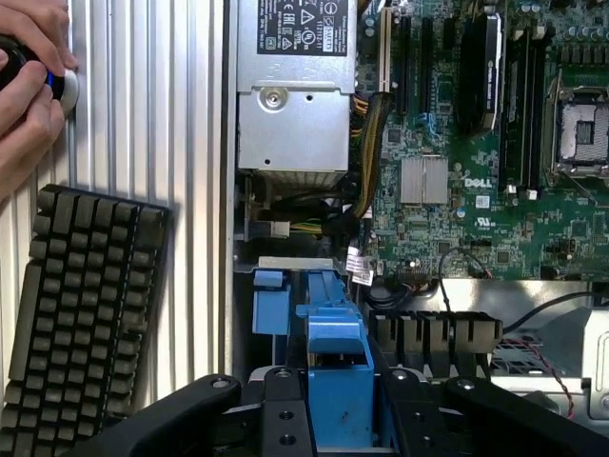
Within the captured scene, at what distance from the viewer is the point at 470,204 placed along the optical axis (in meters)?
0.361

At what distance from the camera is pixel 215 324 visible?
1.281 ft

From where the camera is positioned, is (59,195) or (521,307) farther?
(521,307)

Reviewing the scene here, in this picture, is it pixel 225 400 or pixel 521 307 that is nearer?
pixel 225 400

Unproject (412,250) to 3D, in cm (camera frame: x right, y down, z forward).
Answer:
(10.5, 1.8, 36.4)

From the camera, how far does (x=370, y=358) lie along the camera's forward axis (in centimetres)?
12.1

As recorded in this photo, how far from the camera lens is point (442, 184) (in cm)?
35.1

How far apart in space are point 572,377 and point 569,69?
0.921ft

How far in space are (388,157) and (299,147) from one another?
0.557ft

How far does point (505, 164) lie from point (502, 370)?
18.5 centimetres

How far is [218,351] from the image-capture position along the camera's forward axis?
15.36 inches

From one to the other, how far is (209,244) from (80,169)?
0.154m

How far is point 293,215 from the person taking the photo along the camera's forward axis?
302 millimetres

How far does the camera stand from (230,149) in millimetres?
208

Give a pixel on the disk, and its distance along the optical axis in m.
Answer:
(338, 375), 0.114 m

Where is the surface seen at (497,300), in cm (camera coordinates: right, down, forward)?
(19.7, 6.9, 37.9)

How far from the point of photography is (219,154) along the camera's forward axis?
0.383 m

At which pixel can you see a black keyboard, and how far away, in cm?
(86, 305), 36.0 cm

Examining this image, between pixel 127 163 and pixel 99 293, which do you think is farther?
pixel 127 163
